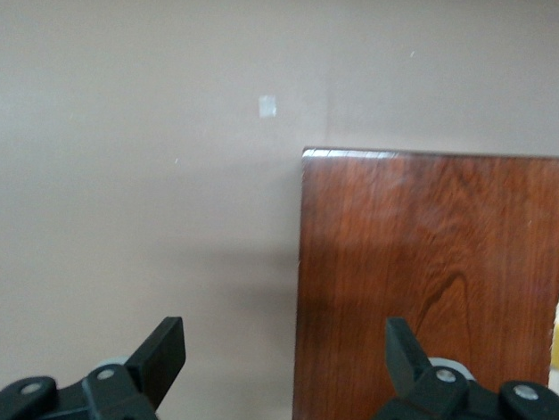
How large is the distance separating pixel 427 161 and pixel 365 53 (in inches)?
10.50

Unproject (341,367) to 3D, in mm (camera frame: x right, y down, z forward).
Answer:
(63, 160, 347)

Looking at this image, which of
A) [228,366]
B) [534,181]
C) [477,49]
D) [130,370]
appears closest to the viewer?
[130,370]

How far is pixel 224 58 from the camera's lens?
0.52 metres

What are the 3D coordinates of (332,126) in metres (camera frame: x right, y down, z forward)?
(0.081, -0.127, 0.526)

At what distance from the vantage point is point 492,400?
3.79 inches

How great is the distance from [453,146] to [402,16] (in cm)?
20.6

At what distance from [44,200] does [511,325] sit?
667 mm

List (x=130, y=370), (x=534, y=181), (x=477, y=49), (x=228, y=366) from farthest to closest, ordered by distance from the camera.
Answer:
(x=228, y=366)
(x=477, y=49)
(x=534, y=181)
(x=130, y=370)

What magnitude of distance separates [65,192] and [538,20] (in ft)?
2.50

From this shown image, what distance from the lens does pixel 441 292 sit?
0.33 metres

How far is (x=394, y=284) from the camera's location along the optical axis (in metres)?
0.34

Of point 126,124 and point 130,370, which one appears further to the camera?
point 126,124

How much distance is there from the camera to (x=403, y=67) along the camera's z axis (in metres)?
0.51

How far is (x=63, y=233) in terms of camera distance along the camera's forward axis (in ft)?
1.86

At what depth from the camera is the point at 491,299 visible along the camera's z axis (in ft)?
1.09

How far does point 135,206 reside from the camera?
1.821ft

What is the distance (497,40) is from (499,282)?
375 mm

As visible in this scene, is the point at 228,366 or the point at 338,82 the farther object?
the point at 228,366

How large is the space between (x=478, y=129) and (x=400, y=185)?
0.923ft

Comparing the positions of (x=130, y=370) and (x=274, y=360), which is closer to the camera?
(x=130, y=370)

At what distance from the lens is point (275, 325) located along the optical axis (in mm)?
560

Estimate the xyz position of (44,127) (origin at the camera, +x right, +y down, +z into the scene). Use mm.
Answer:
(-374, -132, 550)
